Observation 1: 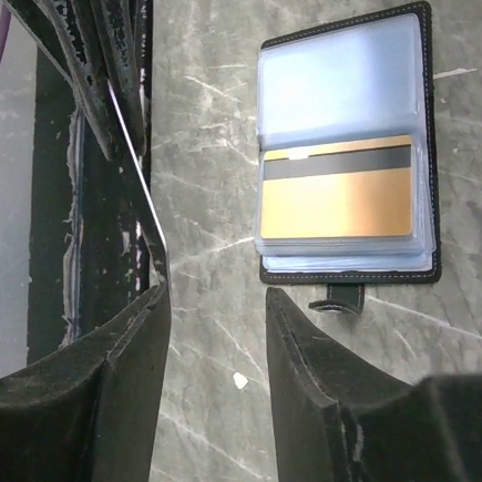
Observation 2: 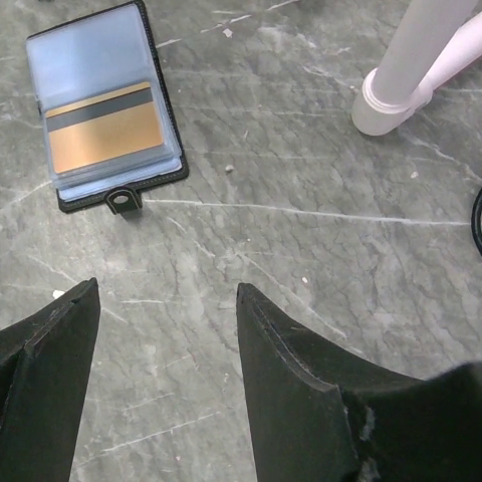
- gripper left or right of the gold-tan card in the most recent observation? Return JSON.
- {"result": "right"}
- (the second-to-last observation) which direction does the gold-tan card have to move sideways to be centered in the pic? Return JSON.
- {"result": "left"}
